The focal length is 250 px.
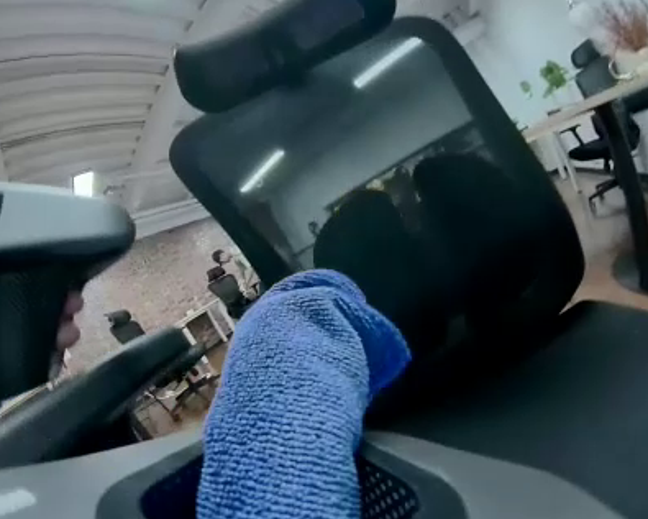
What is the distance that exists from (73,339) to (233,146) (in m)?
0.344

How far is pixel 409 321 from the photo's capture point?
308 mm

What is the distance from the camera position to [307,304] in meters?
0.085

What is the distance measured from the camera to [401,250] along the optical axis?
1.024ft

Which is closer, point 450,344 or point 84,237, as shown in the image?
point 84,237

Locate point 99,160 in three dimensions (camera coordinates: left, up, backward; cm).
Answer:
(262.4, 134.6, -223.1)

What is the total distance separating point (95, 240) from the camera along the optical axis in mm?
81

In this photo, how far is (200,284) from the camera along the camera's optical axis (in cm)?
406.7

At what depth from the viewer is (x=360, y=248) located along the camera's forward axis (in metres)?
0.316

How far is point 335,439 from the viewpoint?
53mm

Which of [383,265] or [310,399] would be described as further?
[383,265]

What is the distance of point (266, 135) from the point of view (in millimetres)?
350

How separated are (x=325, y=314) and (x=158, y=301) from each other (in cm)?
433.1

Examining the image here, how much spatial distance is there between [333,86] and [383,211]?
8.20 inches

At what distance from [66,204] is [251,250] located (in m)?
0.255

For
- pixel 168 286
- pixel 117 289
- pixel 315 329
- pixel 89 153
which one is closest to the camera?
pixel 315 329

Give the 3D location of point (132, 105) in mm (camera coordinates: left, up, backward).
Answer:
(1913, 1732, -1996)

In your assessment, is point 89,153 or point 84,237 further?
point 89,153

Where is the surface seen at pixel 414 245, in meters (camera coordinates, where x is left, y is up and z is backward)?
(-0.113, 0.019, -0.311)

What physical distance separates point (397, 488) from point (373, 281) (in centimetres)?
26.4

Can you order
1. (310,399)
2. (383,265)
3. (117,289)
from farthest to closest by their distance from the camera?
(117,289), (383,265), (310,399)

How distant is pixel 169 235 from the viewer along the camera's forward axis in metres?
4.062

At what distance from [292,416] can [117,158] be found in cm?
377.0
